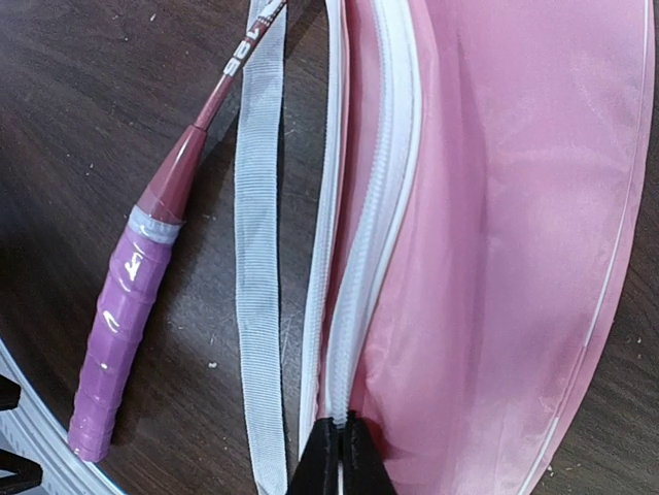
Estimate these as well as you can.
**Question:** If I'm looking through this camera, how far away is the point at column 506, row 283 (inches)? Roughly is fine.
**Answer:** About 5 inches

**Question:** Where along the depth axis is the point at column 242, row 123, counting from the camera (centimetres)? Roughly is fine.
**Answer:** About 14 centimetres

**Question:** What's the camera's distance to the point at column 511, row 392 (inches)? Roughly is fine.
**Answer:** About 5 inches

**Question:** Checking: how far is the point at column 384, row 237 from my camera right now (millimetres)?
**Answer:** About 131 millimetres

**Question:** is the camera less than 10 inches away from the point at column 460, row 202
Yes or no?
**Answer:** Yes

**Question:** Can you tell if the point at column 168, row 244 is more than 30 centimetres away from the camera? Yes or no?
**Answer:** No

